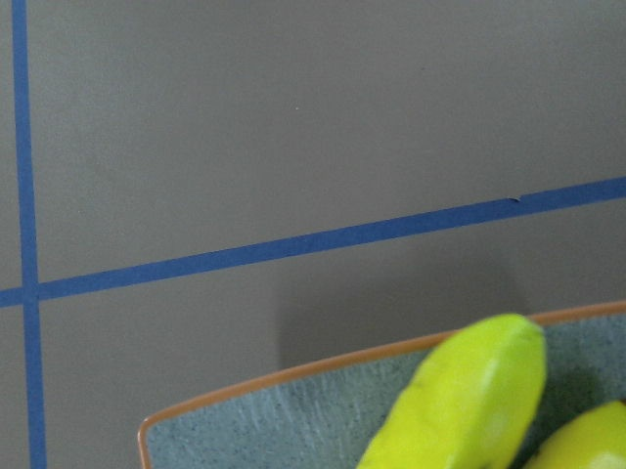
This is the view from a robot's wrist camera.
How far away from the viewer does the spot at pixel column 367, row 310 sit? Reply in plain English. Looking through the camera, the spot at pixel column 367, row 310 is about 23.2 centimetres away.
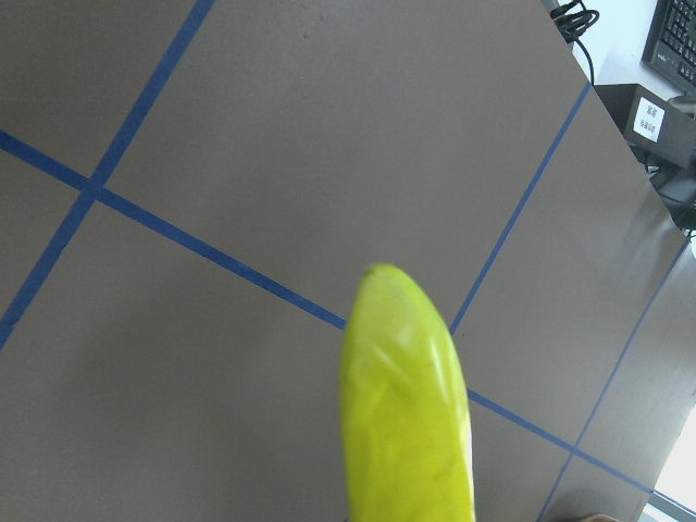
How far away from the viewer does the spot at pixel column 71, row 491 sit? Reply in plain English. Looking through the camera, the spot at pixel column 71, row 491 is about 38.4 centimetres away.
